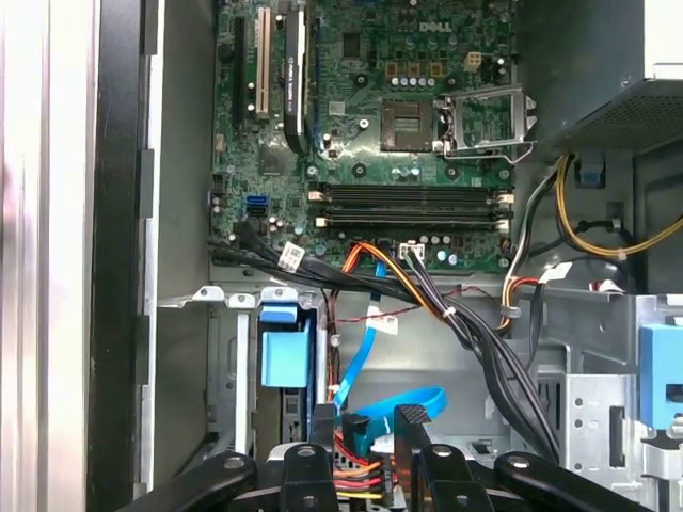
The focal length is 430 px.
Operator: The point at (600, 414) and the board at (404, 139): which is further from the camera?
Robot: the board at (404, 139)
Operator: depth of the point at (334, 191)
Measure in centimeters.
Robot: Around 33.5 centimetres.
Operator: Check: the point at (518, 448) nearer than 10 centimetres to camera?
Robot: No
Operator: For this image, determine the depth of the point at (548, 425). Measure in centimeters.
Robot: Estimated at 23.5 centimetres.
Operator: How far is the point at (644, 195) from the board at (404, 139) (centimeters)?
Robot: Roughly 20.2 centimetres.
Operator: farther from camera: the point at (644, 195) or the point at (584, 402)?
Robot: It would be the point at (644, 195).
